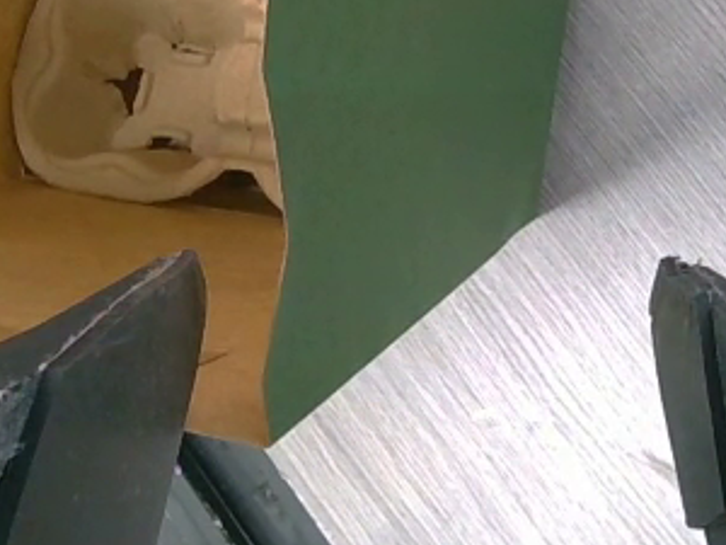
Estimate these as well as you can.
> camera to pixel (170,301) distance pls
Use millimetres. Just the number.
135
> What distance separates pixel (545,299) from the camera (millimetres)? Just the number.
400
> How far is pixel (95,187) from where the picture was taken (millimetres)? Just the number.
405
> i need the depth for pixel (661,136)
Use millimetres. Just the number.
373
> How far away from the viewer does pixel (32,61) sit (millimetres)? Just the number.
399
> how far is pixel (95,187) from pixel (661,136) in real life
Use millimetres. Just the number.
235
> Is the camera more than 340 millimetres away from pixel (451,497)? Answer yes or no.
Yes
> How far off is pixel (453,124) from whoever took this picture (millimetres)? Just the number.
219
